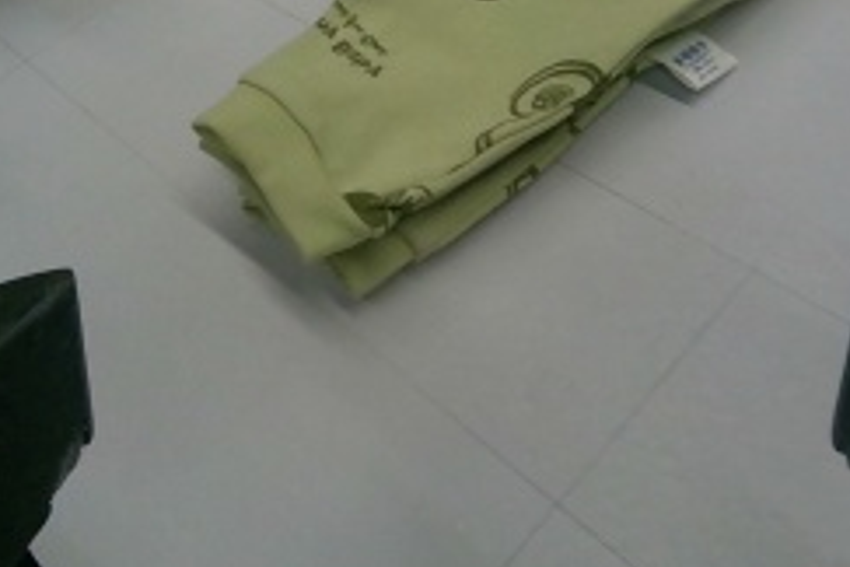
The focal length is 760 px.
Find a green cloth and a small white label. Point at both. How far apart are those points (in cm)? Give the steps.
Green cloth: at (407, 117), depth ≈ 24.5 cm
Small white label: at (701, 64), depth ≈ 26.4 cm
Offset in the image plane ≈ 10.5 cm
Depth offset = 26.4 − 24.5 = 1.9 cm
Straight-line distance = √(offset in the image plane² + depth offset²) = √(10.5² + 1.9²) = 10.7 cm
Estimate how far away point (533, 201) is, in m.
0.254
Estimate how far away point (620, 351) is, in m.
0.218
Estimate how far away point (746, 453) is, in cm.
19.6
